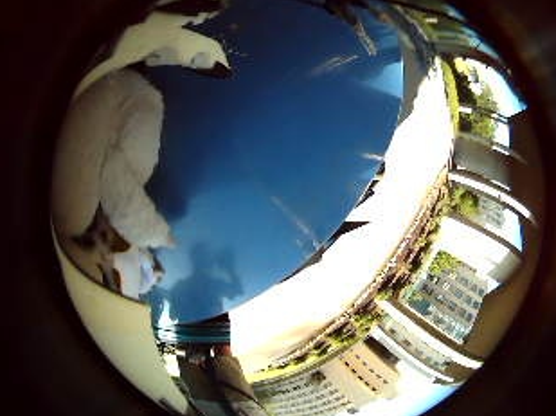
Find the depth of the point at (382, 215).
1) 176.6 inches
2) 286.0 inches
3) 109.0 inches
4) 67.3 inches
4
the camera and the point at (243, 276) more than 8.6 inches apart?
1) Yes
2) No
2
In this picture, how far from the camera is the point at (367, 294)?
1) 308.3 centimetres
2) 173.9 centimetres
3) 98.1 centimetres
1
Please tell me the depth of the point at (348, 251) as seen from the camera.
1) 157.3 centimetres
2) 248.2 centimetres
1
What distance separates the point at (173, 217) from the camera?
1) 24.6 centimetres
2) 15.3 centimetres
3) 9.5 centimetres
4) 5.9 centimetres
3
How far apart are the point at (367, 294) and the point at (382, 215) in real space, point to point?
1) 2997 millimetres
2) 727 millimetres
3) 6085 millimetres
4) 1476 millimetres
1
